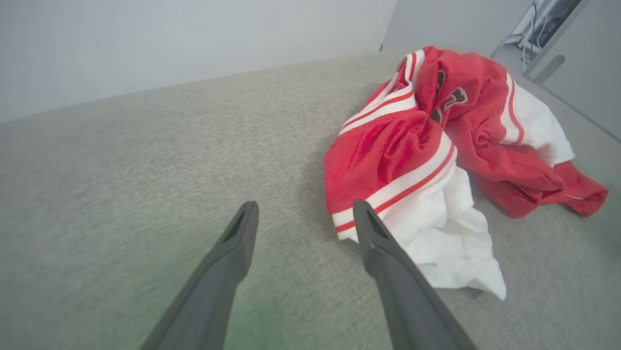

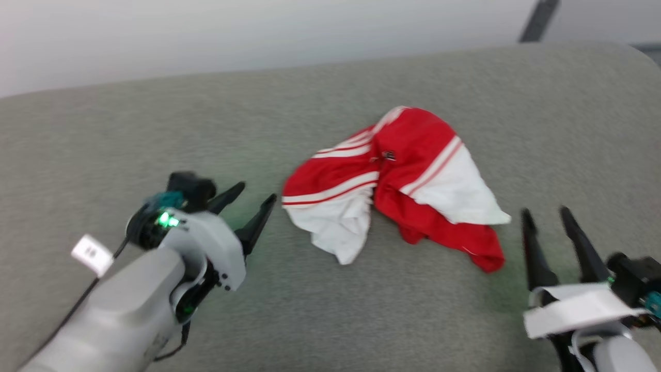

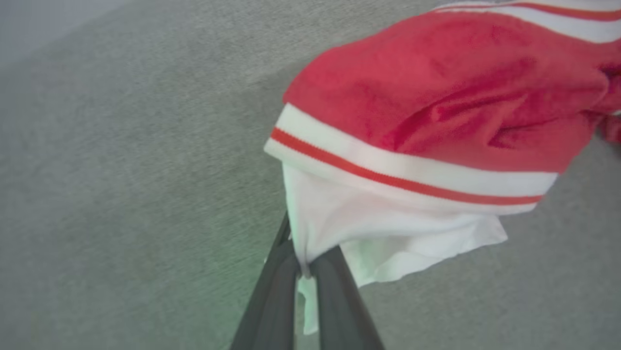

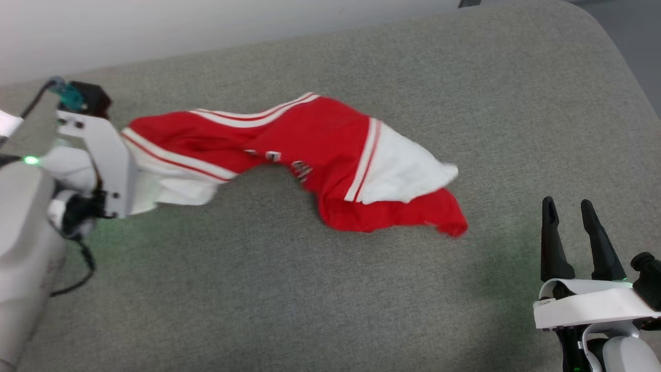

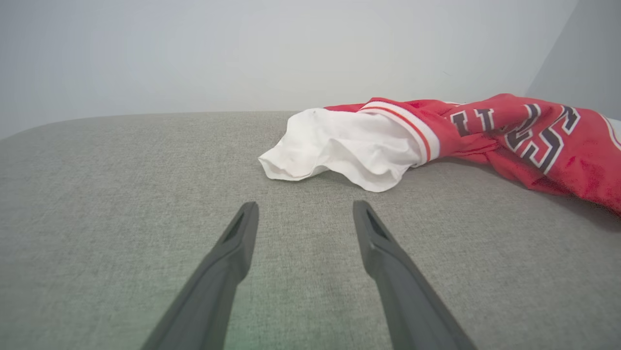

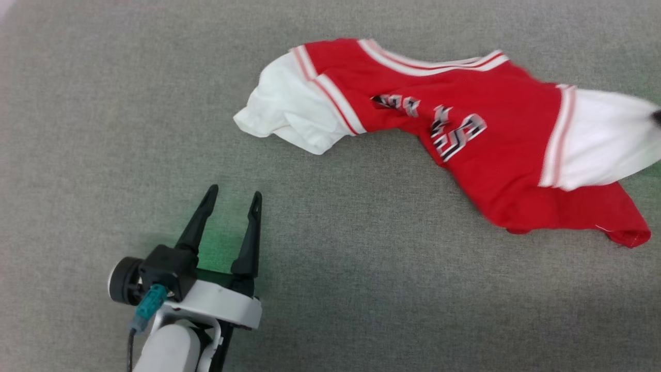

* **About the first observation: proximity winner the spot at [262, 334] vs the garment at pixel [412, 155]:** the spot at [262, 334]
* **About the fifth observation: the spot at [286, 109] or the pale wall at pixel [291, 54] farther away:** the spot at [286, 109]
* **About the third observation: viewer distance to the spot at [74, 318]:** 12.5 cm
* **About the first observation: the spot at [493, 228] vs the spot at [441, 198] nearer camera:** the spot at [441, 198]
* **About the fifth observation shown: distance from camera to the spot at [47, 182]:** 19.9 cm
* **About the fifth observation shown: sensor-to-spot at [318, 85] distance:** 45.6 cm
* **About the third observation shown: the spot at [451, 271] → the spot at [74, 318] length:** 21.2 cm
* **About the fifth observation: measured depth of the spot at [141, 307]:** 12.6 cm
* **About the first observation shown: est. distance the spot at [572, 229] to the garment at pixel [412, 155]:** 21.4 cm
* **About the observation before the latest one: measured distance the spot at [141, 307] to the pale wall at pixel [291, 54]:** 40.1 cm
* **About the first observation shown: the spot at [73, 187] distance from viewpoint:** 15.5 cm
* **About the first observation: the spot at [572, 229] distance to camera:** 22.0 cm
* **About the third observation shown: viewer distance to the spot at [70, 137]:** 14.3 cm
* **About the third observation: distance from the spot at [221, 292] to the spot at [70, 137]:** 13.5 cm
